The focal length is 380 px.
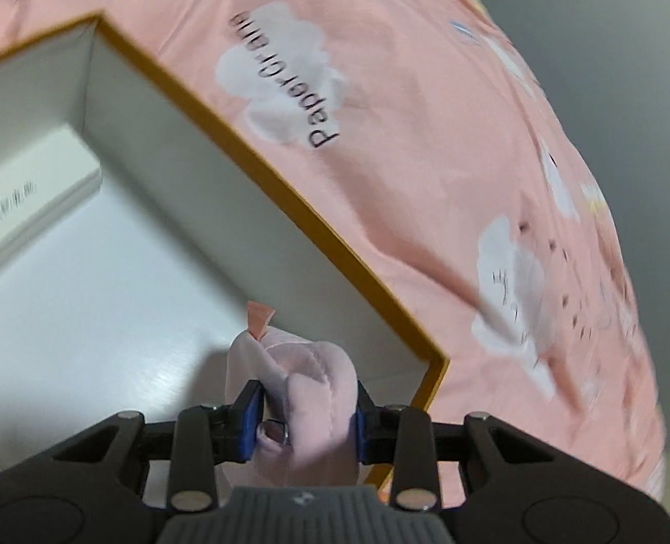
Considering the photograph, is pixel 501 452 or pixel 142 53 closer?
pixel 501 452

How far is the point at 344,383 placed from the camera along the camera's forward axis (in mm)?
117

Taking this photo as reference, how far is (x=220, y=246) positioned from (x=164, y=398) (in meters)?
0.11

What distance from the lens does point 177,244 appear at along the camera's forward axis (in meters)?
0.26

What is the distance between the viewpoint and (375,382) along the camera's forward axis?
24.0 centimetres

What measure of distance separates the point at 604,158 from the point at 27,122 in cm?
187.7

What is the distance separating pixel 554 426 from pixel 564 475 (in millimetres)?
408

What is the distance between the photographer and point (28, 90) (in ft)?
0.51

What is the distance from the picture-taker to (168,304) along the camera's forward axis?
0.789 ft

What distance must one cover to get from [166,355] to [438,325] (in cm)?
23.9

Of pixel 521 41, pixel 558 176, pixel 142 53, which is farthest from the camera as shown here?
pixel 521 41

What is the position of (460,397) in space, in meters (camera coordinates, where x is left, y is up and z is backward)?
(-0.114, -0.110, -0.317)

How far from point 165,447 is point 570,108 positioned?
1855mm

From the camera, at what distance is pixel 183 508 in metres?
0.05

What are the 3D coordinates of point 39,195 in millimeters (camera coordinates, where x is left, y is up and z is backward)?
(183, 53, -185)

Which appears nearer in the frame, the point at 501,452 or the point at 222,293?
the point at 501,452

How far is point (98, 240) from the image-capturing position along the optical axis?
0.740 feet

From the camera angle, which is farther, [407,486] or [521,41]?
[521,41]

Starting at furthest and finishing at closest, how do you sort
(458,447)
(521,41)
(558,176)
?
(521,41)
(558,176)
(458,447)

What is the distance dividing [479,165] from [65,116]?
0.38m

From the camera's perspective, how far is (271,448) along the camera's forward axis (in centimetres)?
10.6

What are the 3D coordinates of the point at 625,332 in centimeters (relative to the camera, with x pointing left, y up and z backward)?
(-64.9, -11.8, -66.3)

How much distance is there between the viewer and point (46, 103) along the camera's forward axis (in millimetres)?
180
